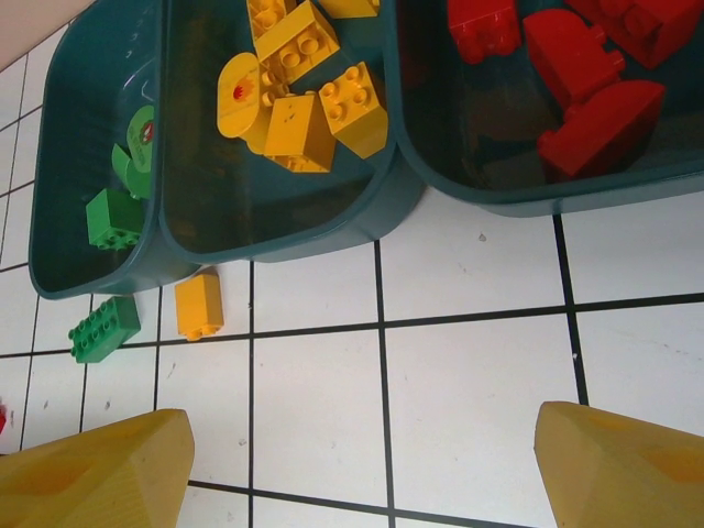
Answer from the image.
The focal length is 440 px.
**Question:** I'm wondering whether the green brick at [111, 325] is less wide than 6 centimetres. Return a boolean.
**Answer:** true

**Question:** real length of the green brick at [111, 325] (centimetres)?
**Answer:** around 6.7 centimetres

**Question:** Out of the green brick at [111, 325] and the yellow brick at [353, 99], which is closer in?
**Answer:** the yellow brick

